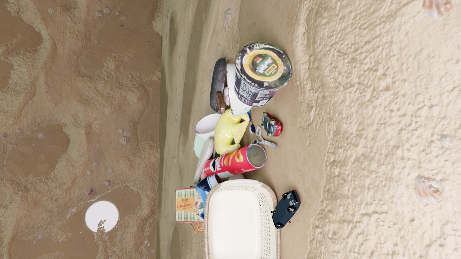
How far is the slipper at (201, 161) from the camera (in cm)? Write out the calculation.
Edge pixels: (212, 138), (196, 184)
Physical size across the view ~ 17.4 cm
Size in pixels = sqrt((212 - 196)**2 + (184 - 138)**2) = 49 px
Focal length ~ 330 px
Depth = focal length * physical size / size in pixels = 330 * 17.4 / 49 = 117.2 cm
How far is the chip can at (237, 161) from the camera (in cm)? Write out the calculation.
Edge pixels: (200, 176), (266, 154)
Physical size across the view ~ 20.0 cm
Size in pixels = sqrt((266 - 200)**2 + (176 - 154)**2) = 70 px
Depth = focal length * physical size / size in pixels = 330 * 20.0 / 70 = 94.3 cm
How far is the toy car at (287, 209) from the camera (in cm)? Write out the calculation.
Edge pixels: (297, 192), (274, 225)
Physical size across the view ~ 9.0 cm
Size in pixels = sqrt((297 - 274)**2 + (225 - 192)**2) = 40 px
Depth = focal length * physical size / size in pixels = 330 * 9.0 / 40 = 74.2 cm
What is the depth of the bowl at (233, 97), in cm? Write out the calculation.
Edge pixels: (226, 63), (246, 113)
Physical size across the view ~ 15.1 cm
Size in pixels = sqrt((246 - 226)**2 + (113 - 63)**2) = 54 px
Depth = focal length * physical size / size in pixels = 330 * 15.1 / 54 = 92.3 cm
